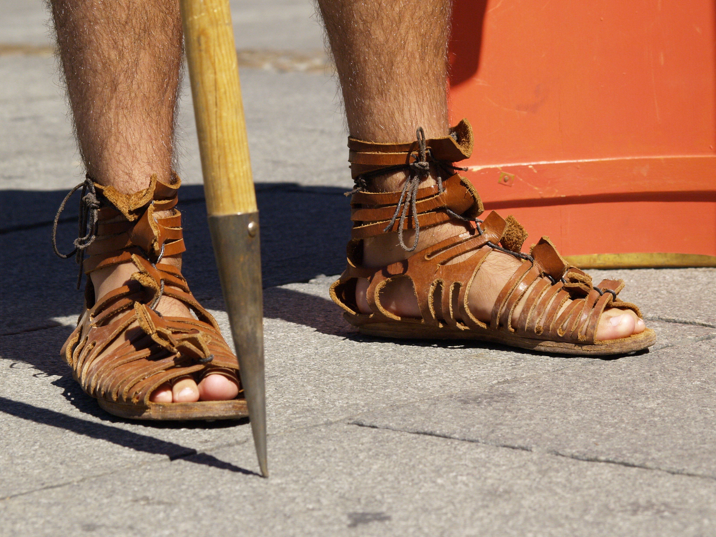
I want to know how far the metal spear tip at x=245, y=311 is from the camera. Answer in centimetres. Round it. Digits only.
103
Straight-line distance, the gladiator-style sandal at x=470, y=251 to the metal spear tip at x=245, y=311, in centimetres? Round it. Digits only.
35
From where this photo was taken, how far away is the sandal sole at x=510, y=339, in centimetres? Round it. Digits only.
131
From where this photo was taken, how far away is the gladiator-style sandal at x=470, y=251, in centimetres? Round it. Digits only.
132
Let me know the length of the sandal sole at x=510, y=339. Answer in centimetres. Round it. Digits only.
28
